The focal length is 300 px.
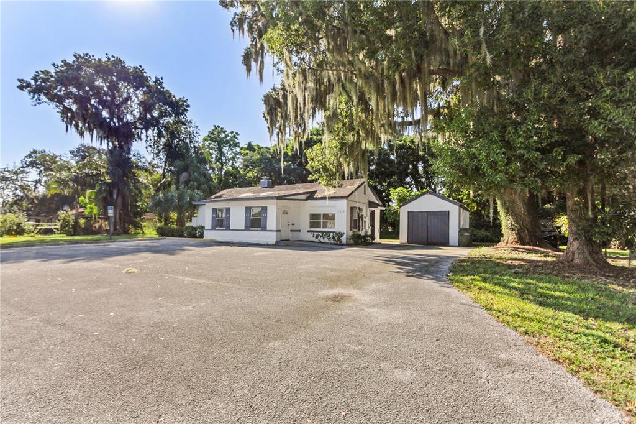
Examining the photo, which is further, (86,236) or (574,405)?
(86,236)

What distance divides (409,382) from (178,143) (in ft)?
102

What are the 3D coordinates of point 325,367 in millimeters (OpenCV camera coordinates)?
(71, 1427, 2770)

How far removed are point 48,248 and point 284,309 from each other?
16.4 meters

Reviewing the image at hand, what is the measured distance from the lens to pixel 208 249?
13727 millimetres

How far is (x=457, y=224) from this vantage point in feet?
56.7

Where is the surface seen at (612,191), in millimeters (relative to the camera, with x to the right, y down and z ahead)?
(6972, -479, 7160)

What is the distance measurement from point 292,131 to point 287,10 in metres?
4.41

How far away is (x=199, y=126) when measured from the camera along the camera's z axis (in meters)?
32.8

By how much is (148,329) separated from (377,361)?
2781mm

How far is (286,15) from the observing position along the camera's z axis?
320 inches

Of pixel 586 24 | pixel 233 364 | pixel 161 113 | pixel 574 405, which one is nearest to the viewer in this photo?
pixel 574 405

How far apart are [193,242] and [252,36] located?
37.6 feet

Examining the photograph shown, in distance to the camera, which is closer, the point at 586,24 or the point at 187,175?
the point at 586,24

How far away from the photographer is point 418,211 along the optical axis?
1852 centimetres

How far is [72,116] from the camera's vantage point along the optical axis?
80.0 feet

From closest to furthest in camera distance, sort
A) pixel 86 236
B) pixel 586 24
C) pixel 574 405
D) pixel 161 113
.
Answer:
pixel 574 405 → pixel 586 24 → pixel 86 236 → pixel 161 113

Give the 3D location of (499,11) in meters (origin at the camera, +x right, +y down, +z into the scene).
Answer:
(4.13, -4.56, 6.88)

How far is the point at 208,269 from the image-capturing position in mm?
8195

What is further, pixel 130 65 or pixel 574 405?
pixel 130 65

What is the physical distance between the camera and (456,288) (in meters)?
5.95

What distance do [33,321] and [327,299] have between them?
161 inches

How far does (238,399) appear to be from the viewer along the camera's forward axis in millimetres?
2297
